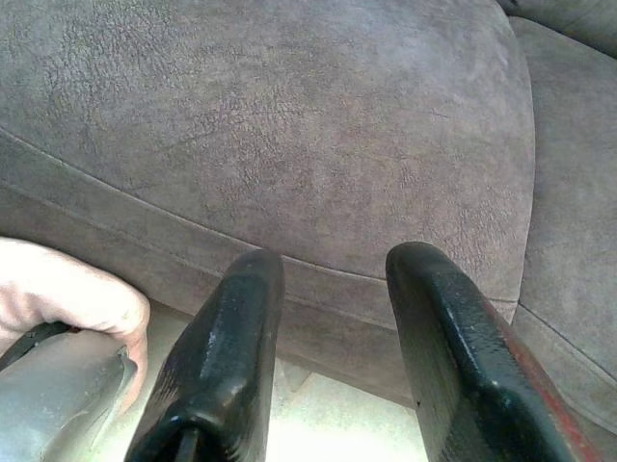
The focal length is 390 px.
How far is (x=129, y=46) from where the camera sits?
0.23m

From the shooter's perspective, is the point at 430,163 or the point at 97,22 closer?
the point at 97,22

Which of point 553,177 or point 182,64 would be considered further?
point 553,177

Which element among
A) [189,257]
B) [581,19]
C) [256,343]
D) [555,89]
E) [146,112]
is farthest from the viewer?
[581,19]

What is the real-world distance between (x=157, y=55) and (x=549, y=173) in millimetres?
316

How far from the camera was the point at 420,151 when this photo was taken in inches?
10.81

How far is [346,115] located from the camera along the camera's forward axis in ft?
0.86

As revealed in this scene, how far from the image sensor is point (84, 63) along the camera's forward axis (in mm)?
226

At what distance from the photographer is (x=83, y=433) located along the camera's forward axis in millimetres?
225

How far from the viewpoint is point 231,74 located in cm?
24.6

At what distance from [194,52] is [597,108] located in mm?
392

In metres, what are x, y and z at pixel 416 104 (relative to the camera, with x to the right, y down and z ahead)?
(0.079, -0.088, 0.286)

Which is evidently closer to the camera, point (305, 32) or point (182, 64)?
point (182, 64)

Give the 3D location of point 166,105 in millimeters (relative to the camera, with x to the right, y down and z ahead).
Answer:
(-85, -71, 232)

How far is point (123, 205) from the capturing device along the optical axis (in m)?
0.25

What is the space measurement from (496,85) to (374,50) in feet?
0.40

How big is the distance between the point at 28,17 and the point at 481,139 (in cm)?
30.8

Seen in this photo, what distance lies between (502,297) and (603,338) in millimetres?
88

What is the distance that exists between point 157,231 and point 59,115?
88mm

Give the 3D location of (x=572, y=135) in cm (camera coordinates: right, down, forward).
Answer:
(24.4, -8.2, 36.1)

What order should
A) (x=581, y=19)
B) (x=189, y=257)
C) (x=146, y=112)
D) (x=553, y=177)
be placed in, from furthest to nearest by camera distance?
(x=581, y=19), (x=553, y=177), (x=189, y=257), (x=146, y=112)

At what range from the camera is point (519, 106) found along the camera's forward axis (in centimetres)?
34.1

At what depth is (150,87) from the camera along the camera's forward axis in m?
0.23
